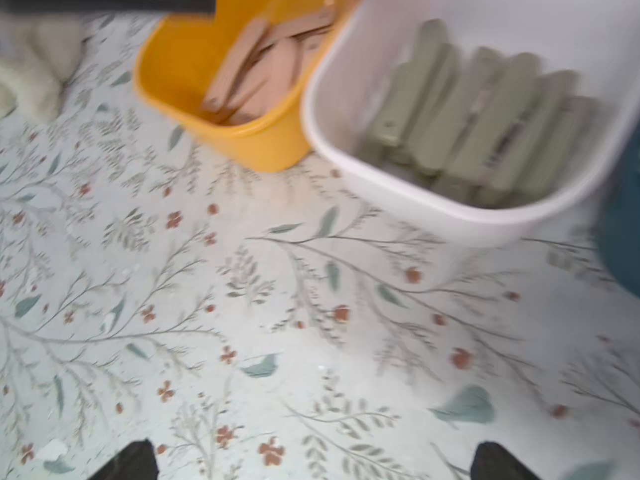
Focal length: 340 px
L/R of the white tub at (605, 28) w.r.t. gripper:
Right
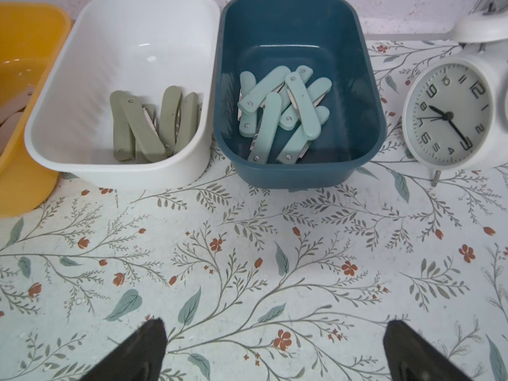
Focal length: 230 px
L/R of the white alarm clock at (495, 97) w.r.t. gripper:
Right
